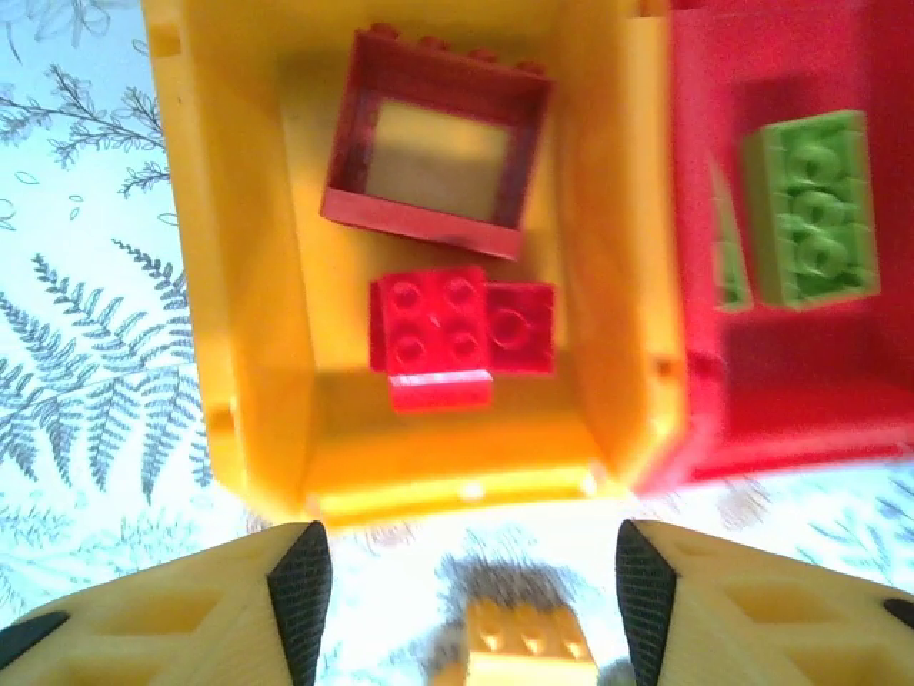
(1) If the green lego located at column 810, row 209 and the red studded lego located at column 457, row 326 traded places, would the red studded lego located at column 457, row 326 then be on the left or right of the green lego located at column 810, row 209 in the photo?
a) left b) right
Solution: b
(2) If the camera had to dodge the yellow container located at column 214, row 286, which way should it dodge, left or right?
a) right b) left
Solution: a
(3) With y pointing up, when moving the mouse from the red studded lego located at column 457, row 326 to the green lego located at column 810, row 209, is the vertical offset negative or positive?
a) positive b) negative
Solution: a
